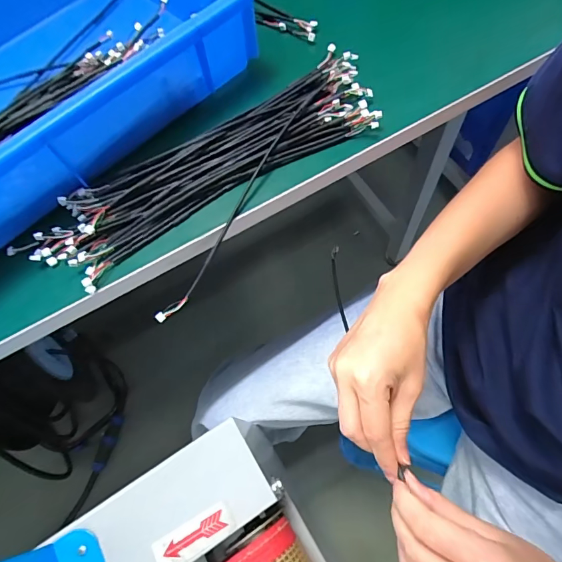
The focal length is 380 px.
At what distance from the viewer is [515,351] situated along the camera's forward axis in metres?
0.35

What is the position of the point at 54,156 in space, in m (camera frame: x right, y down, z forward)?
(-0.173, -0.096, 0.292)

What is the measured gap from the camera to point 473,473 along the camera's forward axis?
0.45 metres

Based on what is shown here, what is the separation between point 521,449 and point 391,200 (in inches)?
28.58

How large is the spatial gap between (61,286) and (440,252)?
0.994ft

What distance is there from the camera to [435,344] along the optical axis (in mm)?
436

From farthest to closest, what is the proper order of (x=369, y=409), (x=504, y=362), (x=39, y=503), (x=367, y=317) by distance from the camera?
1. (x=39, y=503)
2. (x=504, y=362)
3. (x=367, y=317)
4. (x=369, y=409)

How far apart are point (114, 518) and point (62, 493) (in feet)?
2.76

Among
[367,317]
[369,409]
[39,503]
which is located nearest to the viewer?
[369,409]

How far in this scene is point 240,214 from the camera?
1.036 ft

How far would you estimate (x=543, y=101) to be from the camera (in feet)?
0.88

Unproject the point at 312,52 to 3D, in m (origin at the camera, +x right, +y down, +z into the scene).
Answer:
(0.033, -0.237, 0.397)

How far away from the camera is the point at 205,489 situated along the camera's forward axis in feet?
1.12

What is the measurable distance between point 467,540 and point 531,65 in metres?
0.39

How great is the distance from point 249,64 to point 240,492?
1.325 ft

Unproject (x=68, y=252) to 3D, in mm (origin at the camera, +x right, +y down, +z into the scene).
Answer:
(-172, -24, 310)

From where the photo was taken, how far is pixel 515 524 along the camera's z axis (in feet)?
1.31

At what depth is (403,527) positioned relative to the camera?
22.9 cm

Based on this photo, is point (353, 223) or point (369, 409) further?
point (353, 223)

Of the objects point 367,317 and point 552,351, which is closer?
point 367,317

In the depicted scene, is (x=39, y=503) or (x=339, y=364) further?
(x=39, y=503)

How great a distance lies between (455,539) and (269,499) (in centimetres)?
17.2

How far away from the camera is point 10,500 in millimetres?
917
